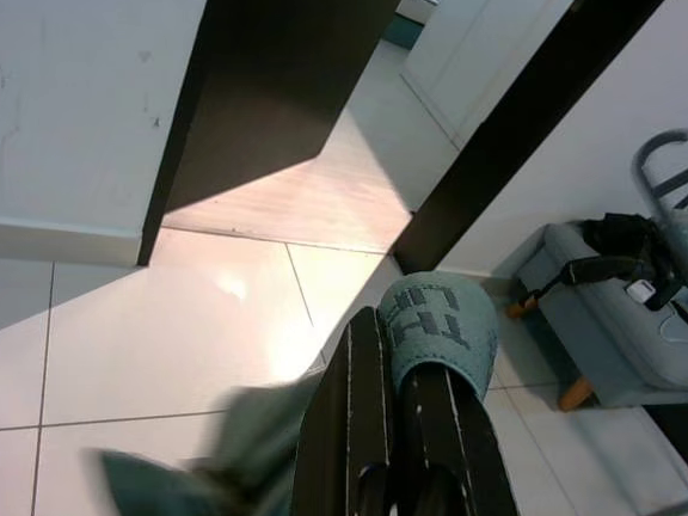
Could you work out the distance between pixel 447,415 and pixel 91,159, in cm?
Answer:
92.1 cm
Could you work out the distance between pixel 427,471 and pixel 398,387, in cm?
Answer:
1.5 cm
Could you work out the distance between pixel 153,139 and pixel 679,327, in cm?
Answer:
124.4 cm
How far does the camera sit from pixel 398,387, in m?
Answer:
0.077 m
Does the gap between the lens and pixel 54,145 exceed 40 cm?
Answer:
Yes
